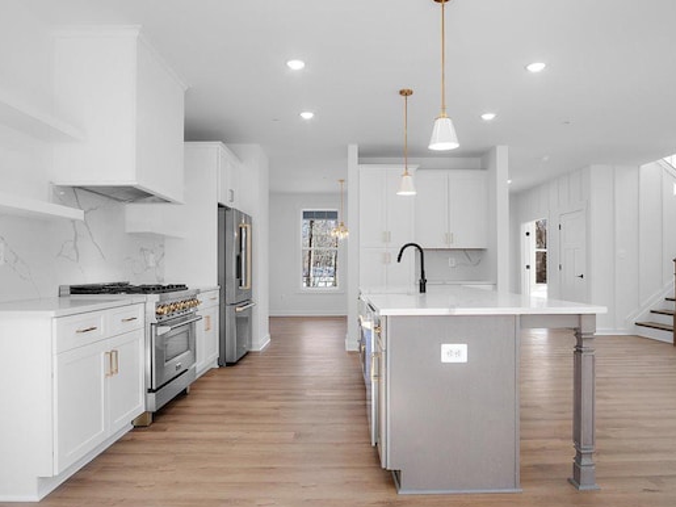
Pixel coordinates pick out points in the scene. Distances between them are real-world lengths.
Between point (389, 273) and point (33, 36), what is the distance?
441 cm

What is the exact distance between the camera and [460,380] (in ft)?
7.28

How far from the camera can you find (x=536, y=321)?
223cm

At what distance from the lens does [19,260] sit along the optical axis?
9.33 ft

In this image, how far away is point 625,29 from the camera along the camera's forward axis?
3188 mm

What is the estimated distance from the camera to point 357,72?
3893 millimetres

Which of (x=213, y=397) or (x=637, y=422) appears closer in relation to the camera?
(x=637, y=422)

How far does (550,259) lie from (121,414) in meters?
8.15

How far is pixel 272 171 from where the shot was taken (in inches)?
314

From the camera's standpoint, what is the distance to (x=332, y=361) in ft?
17.5

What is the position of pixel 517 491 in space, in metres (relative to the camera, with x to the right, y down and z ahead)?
(0.86, 1.14, 2.22)

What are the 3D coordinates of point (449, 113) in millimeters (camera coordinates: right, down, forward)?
(1169, -1462, 4915)

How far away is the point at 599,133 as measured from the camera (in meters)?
5.71

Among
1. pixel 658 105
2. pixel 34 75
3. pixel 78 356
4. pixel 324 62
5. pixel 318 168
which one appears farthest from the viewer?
pixel 318 168

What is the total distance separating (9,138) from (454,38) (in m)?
2.93

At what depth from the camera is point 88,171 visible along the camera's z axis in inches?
127

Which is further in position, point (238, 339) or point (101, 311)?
point (238, 339)

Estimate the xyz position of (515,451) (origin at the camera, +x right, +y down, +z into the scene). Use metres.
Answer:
(0.85, 0.95, 2.23)

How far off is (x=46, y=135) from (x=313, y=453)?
101 inches

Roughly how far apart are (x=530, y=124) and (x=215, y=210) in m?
3.65

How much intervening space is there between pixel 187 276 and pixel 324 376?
1.81m

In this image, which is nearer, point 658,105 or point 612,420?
point 612,420

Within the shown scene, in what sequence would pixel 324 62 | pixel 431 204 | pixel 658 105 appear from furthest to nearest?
pixel 431 204 → pixel 658 105 → pixel 324 62
